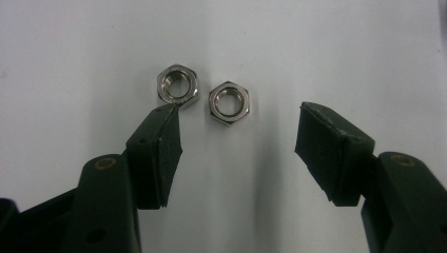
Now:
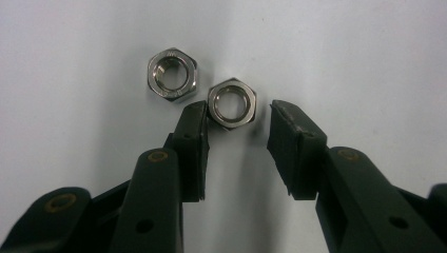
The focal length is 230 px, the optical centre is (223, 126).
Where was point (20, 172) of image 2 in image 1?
[57, 183]
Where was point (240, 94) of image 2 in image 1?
[235, 94]
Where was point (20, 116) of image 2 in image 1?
[53, 136]
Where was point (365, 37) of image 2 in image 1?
[330, 36]
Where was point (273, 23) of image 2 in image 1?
[254, 35]
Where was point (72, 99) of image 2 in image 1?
[95, 116]
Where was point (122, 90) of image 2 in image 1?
[137, 103]
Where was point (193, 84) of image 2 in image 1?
[195, 91]
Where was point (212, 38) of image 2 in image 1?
[206, 53]
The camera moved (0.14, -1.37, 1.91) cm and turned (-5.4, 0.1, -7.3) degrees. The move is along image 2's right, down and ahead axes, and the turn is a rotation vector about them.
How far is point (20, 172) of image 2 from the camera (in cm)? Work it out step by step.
Same point in image 1: (57, 183)
Lens distortion: small
With the camera's turn undone = (57, 183) rotated by (5.4, -0.1, 7.3) degrees = (54, 139)
Parallax in x = 54 - 20 = 34 px
Pixels from centre = 54 - 223 = -169 px
Depth = (focal length · move right - pixels from centre · move ahead) / parallax = (230 · 0.14 - (-169) · 1.91) / 34 = (32.2 - (-322.79)) / 34 = 354.99 / 34 = 10.4 cm
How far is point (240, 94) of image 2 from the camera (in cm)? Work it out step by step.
Same point in image 1: (235, 94)
Lens distortion: small
With the camera's turn undone = (235, 94) rotated by (5.4, -0.1, 7.3) degrees = (240, 73)
Parallax in y = 73 - 94 = -21 px
Pixels from centre = 73 - 126 = -53 px
Depth = (focal length · move down - pixels from centre · move ahead) / parallax = (230 · (-1.37) - (-53) · 1.91) / (-21) = (-315.1 - (-101.23)) / (-21) = -213.87 / (-21) = 10.2 cm
